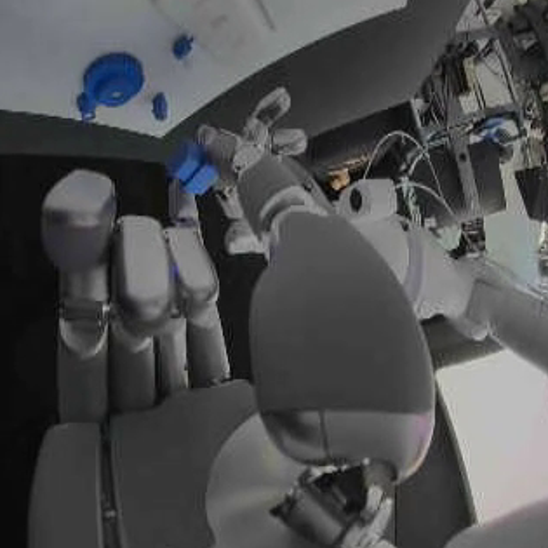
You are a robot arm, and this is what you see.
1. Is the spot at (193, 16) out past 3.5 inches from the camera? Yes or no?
Yes.
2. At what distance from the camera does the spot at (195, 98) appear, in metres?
Approx. 0.277 metres.
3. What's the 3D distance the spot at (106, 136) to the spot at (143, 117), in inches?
Approx. 2.6 inches.
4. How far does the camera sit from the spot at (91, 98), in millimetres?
Approx. 157 millimetres.
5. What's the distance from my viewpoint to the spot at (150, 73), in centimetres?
Approx. 19.0 centimetres.
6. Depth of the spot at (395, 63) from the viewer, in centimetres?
Approx. 33.6 centimetres.
